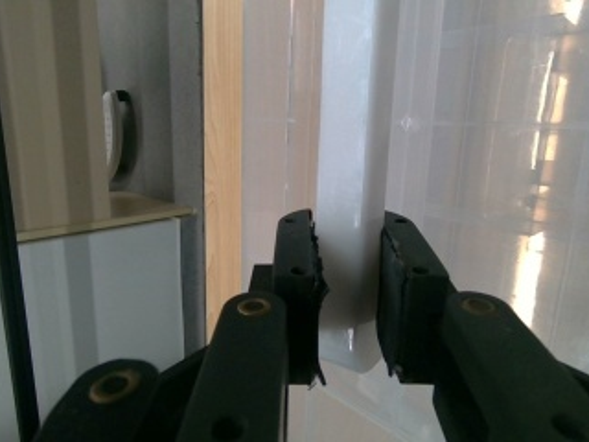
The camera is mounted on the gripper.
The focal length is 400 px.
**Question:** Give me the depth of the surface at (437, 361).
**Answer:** Close to 3.1 inches.

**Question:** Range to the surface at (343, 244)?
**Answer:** It's 3.9 inches away.

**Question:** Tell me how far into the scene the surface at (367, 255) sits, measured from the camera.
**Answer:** 3.8 inches or so.

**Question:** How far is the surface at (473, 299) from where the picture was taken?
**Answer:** Somewhere near 3.0 inches.

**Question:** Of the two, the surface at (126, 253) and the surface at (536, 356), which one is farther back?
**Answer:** My answer is the surface at (126, 253).

